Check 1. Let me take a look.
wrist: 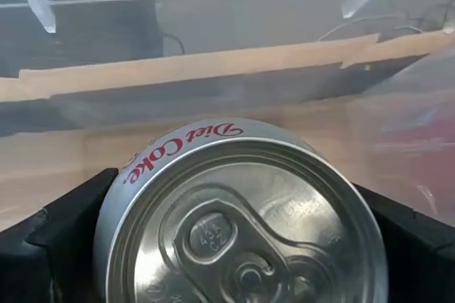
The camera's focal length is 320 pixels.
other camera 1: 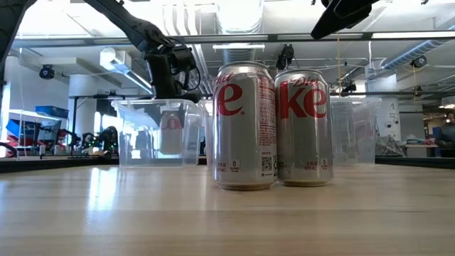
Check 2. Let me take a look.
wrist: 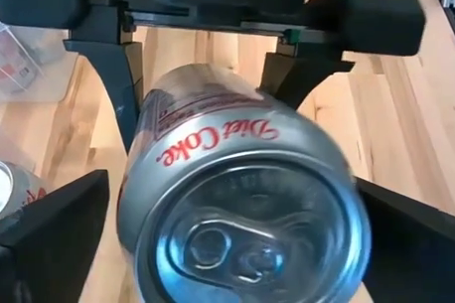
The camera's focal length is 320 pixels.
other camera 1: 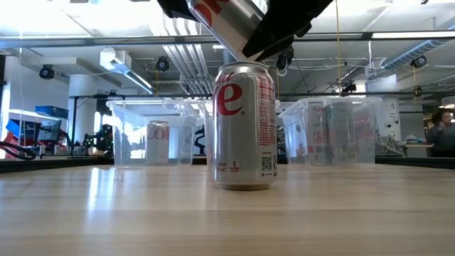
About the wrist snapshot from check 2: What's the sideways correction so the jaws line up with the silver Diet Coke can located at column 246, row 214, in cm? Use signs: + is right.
0.4
